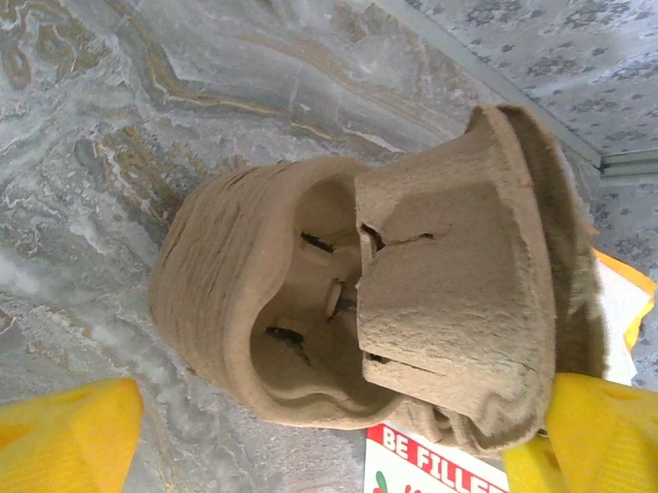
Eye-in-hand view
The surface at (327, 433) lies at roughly 32.3 cm from the camera.
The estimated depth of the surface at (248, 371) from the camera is 13.4 cm.
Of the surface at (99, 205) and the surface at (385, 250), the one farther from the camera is the surface at (99, 205).
